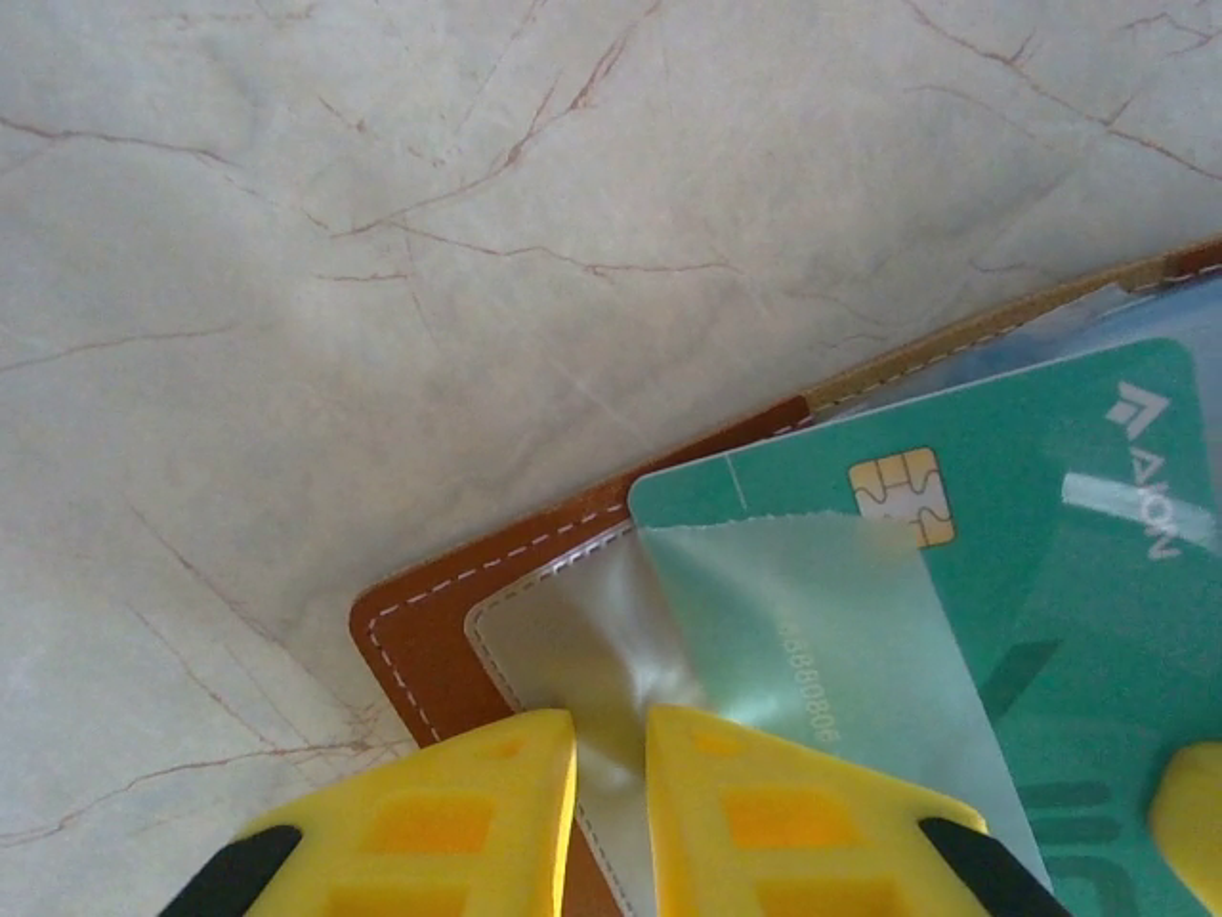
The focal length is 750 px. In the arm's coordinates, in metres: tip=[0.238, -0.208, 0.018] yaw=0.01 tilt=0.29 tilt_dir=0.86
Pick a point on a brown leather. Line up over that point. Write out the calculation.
Brown leather: pixel (409, 619)
Spot straight below the gripper: (606, 744)
Gap right in the picture: about -0.022 m
Gap up in the picture: about 0.018 m
Picture right, in the arm's axes = (cos(yaw), sin(yaw)) = (cos(0.01), sin(0.01)) = (1.000, 0.010)
Picture up, in the arm's axes = (-sin(yaw), cos(yaw)) = (-0.010, 1.000)
Move = gap right * picture right + gap up * picture up = -0.022 * (1.000, 0.010) + 0.018 * (-0.010, 1.000) = (-0.022, 0.018) m
Goal = tip + move = (0.238, -0.208) + (-0.022, 0.018) = (0.216, -0.190) m
Distance to move = sqrt((-0.022)^2 + 0.018^2) = 0.028 m
Lined up before the move (within 0.02 m)? 0.028 >= 0.02, so no
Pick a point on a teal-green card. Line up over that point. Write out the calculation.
Teal-green card: pixel (1051, 486)
Spot straight below the gripper: (606, 744)
Gap right in the picture: about 0.047 m
Gap up in the picture: about 0.034 m
Picture right, in the arm's axes = (cos(yaw), sin(yaw)) = (cos(0.01), sin(0.01)) = (1.000, 0.010)
Picture up, in the arm's axes = (-sin(yaw), cos(yaw)) = (-0.010, 1.000)
Move = gap right * picture right + gap up * picture up = 0.047 * (1.000, 0.010) + 0.034 * (-0.010, 1.000) = (0.047, 0.034) m
Goal = tip + move = (0.238, -0.208) + (0.047, 0.034) = (0.285, -0.174) m
Distance to move = sqrt(0.047^2 + 0.034^2) = 0.058 m
Lined up before the move (within 0.02 m)? 0.058 >= 0.02, so no
